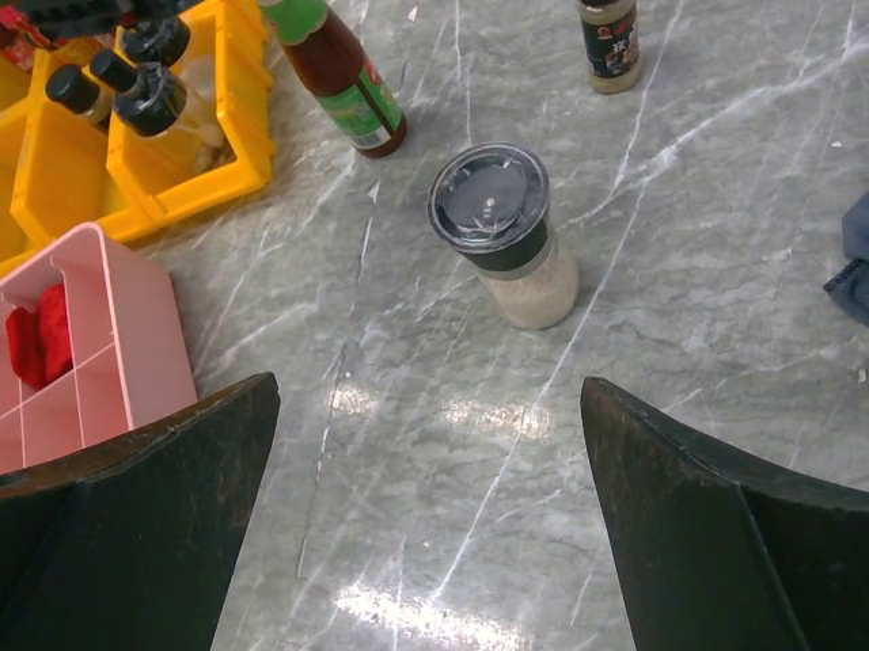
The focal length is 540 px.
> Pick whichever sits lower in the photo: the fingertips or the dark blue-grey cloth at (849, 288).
The fingertips.
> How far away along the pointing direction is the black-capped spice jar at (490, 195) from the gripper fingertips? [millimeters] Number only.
133
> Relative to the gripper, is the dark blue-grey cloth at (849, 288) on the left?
Nope.
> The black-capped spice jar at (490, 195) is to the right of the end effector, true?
Yep.
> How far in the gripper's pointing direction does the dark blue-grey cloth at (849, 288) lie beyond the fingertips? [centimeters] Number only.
13.2
